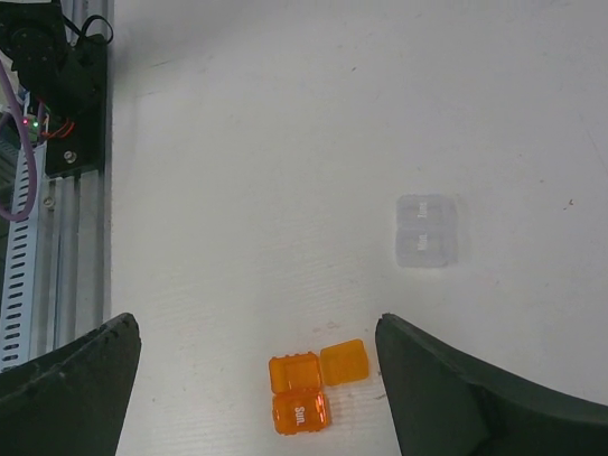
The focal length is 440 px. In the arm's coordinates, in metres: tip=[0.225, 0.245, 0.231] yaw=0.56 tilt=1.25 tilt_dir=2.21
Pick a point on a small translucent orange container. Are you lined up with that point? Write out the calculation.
Small translucent orange container: pixel (299, 411)
Where the gripper would land if lowered vertically: (318, 385)
Gap right in the picture ≈ -0.015 m
Gap up in the picture ≈ -0.019 m
Picture right, in the arm's axes = (cos(yaw), sin(yaw)) = (cos(0.56), sin(0.56)) = (0.847, 0.531)
Picture up, in the arm's axes = (-sin(yaw), cos(yaw)) = (-0.531, 0.847)
Move = gap right × picture right + gap up × picture up = -0.015 × (0.847, 0.531) + (-0.019) × (-0.531, 0.847) = (-0.003, -0.024) m
Target = tip + move = (0.225, 0.245) + (-0.003, -0.024) = (0.222, 0.221) m
Distance to move = √((-0.003)² + (-0.024)²) = 0.024 m
Lined up (within 0.02 m)? 0.024 ≥ 0.02, so no
